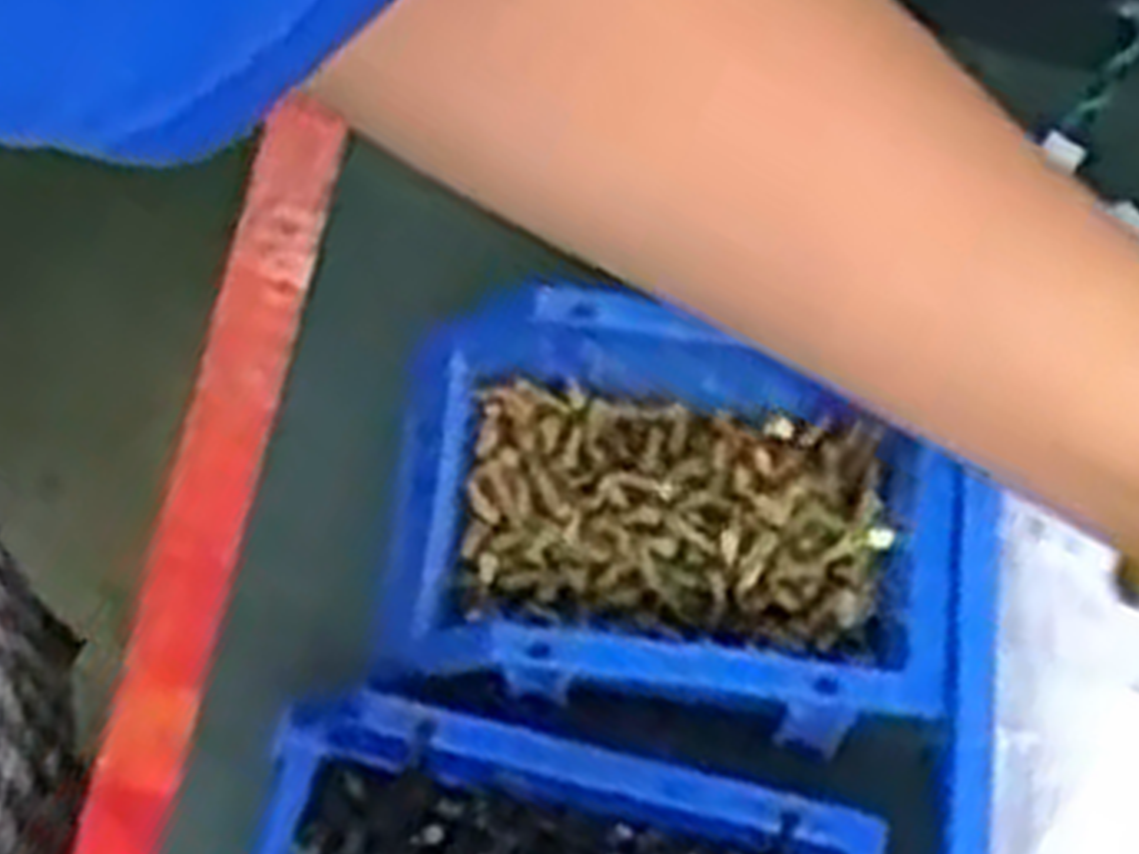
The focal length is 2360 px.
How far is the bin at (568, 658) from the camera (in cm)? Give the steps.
Endpoints: (395, 471), (957, 565)
Actual size: about 15.7 cm
Size in pixels = sqrt((957 - 395)^2 + (565 - 471)^2) = 570 px
Distance = focal length * actual size / size in pixels = 2360 * 15.7 / 570 = 65.0 cm
